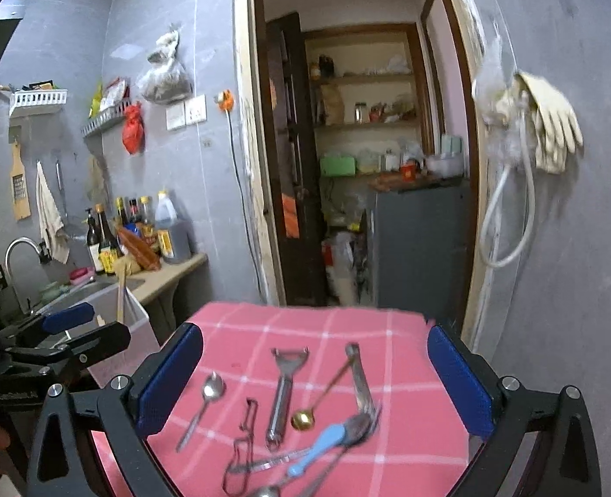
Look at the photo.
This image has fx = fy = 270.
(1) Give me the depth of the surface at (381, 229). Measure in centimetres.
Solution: Roughly 109.5 centimetres.
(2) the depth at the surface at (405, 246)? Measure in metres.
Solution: Roughly 1.101 metres.
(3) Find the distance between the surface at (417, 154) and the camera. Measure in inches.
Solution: Roughly 66.2 inches.
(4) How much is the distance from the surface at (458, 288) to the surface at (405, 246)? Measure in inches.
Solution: Roughly 14.3 inches.
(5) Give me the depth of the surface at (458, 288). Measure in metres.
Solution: Roughly 1.122 metres.
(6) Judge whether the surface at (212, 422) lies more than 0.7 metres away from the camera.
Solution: No.
